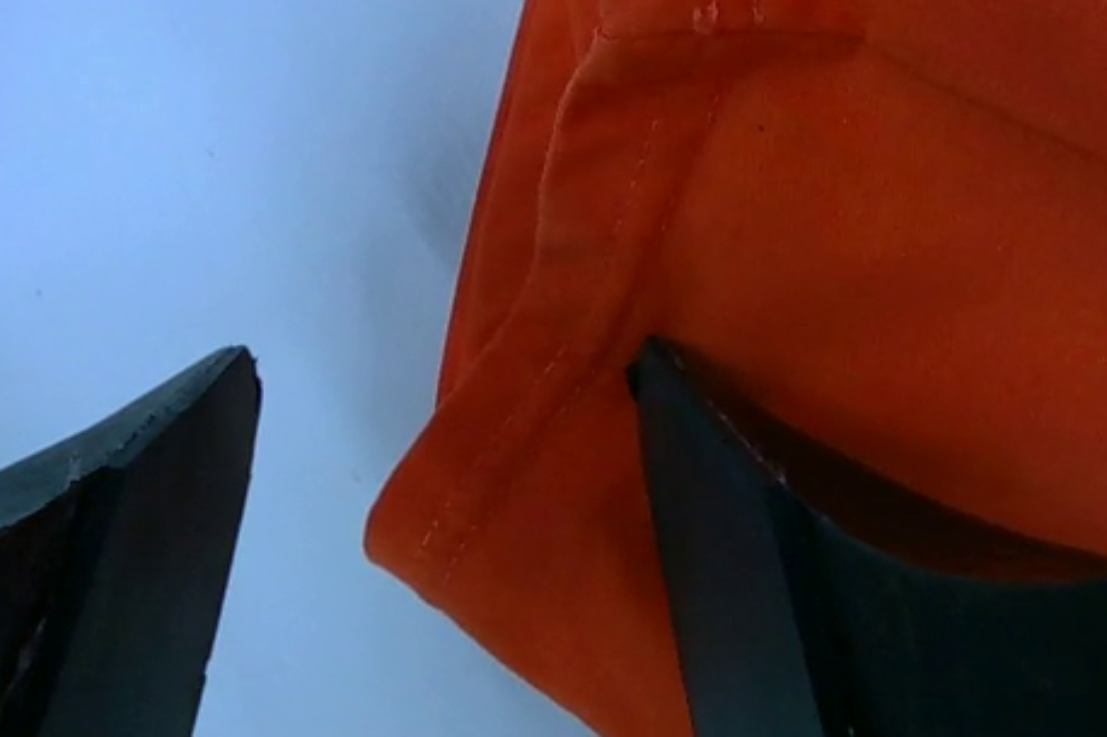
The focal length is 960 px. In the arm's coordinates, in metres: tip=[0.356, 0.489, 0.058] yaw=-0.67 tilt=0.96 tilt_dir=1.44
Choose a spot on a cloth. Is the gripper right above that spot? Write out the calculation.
Cloth: pixel (876, 107)
Spot straight below the gripper: (474, 352)
Error right in the image ≈ 0.060 m
Error up in the image ≈ 0.037 m
Image right, in the arm's axes = (cos(yaw), sin(yaw)) = (cos(-0.67), sin(-0.67)) = (0.784, -0.621)
Image up, in the arm's axes = (-sin(yaw), cos(yaw)) = (0.621, 0.784)
Move = error right · image right + error up · image up = 0.060 · (0.784, -0.621) + 0.037 · (0.621, 0.784) = (0.070, -0.008) m
New position = tip + move = (0.356, 0.489) + (0.070, -0.008) = (0.426, 0.481) m
Length of the move = √(0.070² + (-0.008)²) = 0.070 m
Lined up (within 0.02 m)? 0.070 ≥ 0.02, so no
